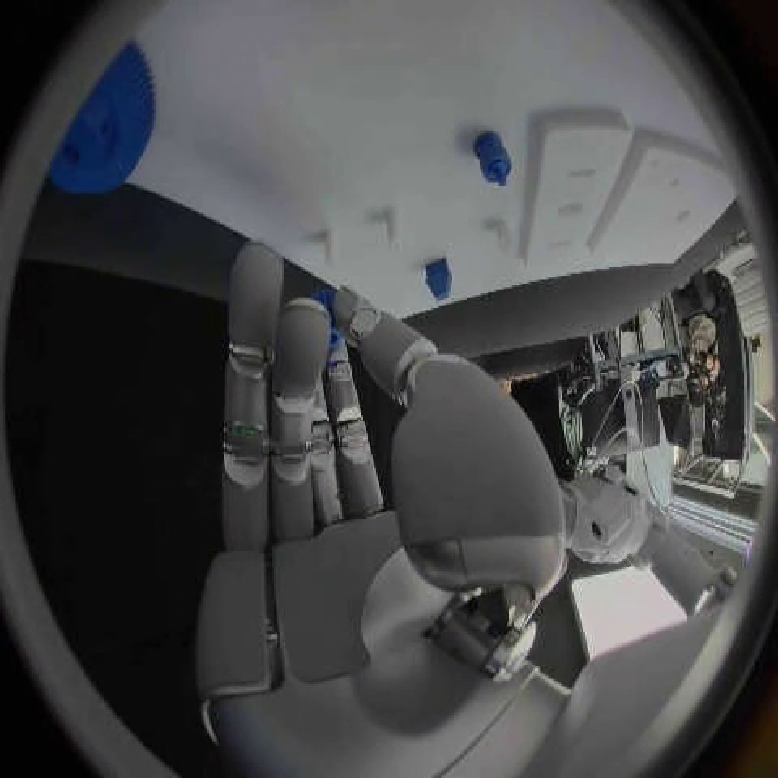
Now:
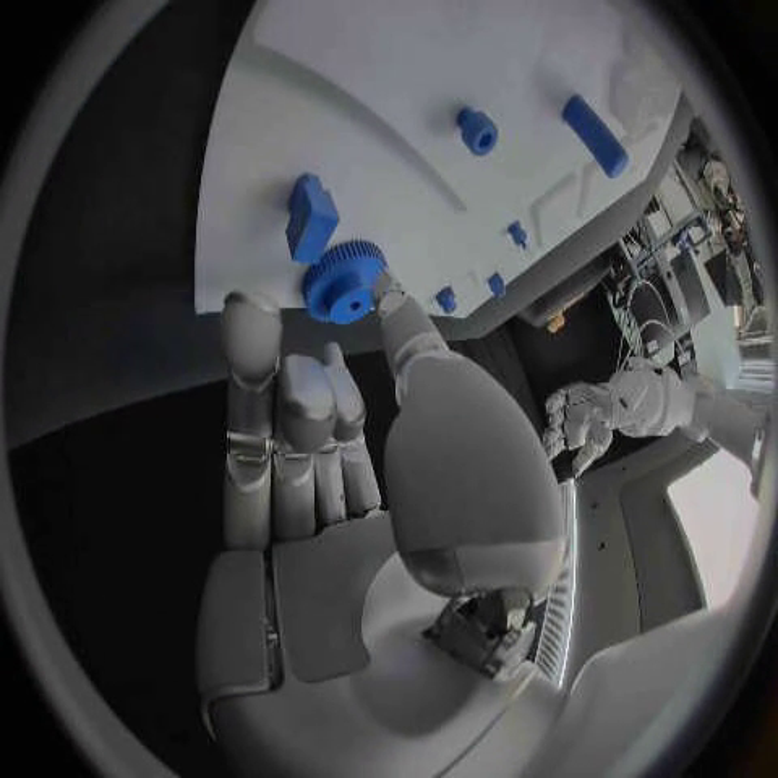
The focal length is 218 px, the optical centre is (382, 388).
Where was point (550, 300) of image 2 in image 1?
[502, 363]
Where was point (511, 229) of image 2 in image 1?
[481, 143]
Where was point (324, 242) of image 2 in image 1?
moved
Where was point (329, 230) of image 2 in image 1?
moved
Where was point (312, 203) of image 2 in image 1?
moved
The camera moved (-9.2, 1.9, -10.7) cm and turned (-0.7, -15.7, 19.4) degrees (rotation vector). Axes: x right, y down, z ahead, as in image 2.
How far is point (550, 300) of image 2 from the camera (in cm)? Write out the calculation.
Same point in image 1: (502, 363)
Lens distortion: too large to triangulate
Depth ≈ 116.2 cm
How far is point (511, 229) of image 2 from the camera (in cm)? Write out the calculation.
Same point in image 1: (481, 143)
Lens distortion: too large to triangulate
Depth ≈ 16.3 cm
